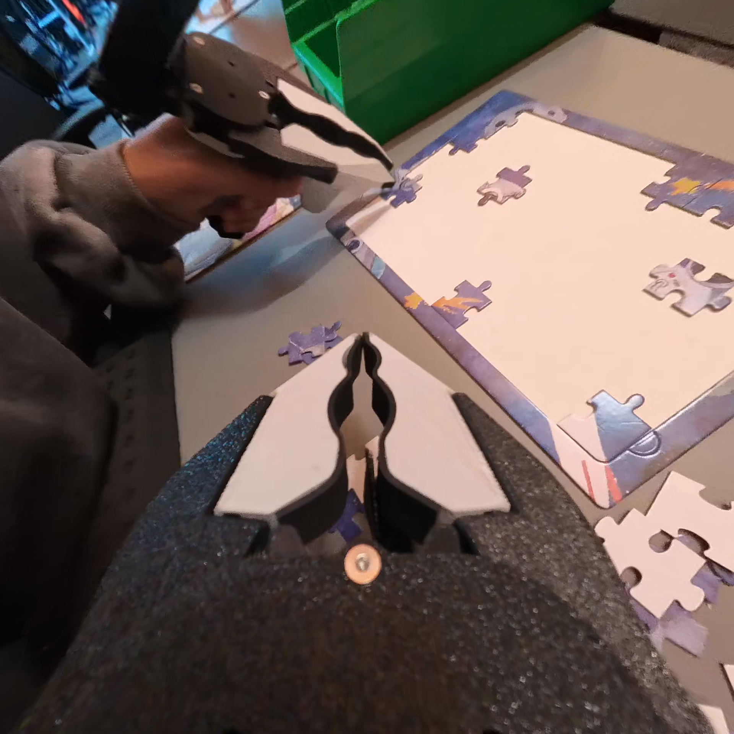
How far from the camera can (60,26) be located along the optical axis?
148.86 inches

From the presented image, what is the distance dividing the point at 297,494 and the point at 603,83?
1.298 ft

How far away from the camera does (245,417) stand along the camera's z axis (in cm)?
8.7

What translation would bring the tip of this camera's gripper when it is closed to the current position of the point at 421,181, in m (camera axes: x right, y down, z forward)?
(0.051, -0.155, 0.131)

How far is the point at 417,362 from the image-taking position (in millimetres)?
210

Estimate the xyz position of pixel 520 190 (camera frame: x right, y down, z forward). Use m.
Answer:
(0.120, -0.138, 0.242)

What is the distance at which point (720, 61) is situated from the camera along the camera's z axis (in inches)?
9.32

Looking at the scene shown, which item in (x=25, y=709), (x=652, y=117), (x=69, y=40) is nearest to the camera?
(x=25, y=709)

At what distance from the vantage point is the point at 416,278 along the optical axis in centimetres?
23.9

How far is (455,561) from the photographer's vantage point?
0.052 m

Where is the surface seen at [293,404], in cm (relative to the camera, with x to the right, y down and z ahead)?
(-2.2, 1.1, 9.2)

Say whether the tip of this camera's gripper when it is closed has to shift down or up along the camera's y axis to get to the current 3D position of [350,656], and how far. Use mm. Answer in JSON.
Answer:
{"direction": "down", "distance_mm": 55}

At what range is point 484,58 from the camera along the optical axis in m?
0.292

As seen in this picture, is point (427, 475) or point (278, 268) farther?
point (278, 268)

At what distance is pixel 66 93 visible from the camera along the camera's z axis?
249.3cm

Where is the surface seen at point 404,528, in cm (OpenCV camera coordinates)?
(0.9, 3.9, 7.5)

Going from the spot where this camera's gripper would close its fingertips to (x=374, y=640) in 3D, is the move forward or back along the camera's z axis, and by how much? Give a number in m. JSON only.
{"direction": "back", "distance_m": 0.109}

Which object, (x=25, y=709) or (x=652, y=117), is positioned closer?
(x=25, y=709)

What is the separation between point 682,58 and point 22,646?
624 mm

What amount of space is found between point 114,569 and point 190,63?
0.831ft

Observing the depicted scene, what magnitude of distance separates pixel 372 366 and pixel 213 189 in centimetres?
20.1

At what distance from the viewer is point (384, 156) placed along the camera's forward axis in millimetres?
253

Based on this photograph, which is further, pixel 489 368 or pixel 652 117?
pixel 652 117

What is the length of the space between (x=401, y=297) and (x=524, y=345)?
93 mm

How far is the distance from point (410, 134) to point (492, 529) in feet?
1.225

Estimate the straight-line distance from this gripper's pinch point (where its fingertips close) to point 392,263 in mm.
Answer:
125

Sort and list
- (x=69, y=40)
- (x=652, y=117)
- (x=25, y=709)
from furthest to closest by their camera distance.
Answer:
(x=69, y=40)
(x=652, y=117)
(x=25, y=709)
